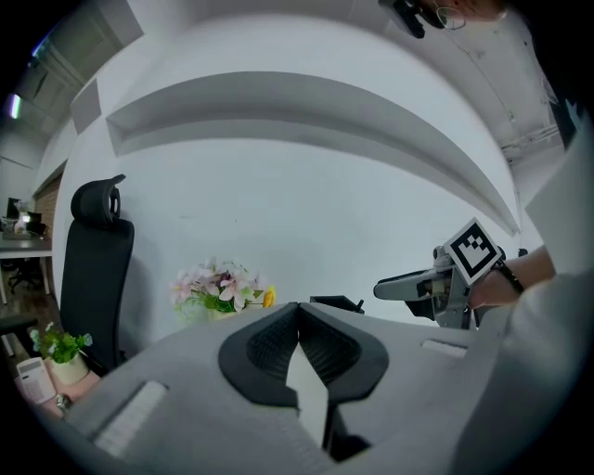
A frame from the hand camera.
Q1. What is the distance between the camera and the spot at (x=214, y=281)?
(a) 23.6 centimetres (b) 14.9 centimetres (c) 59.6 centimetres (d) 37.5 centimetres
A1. a

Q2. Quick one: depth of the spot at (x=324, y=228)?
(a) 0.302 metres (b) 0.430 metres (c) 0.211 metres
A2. b

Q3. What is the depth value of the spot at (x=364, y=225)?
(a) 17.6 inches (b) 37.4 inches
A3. a

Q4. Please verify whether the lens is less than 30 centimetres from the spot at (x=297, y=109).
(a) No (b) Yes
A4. a

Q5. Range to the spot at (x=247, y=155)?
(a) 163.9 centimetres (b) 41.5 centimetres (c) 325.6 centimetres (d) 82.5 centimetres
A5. b

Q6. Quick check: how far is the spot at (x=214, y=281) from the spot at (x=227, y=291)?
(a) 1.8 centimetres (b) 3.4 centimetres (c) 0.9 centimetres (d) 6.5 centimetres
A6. b

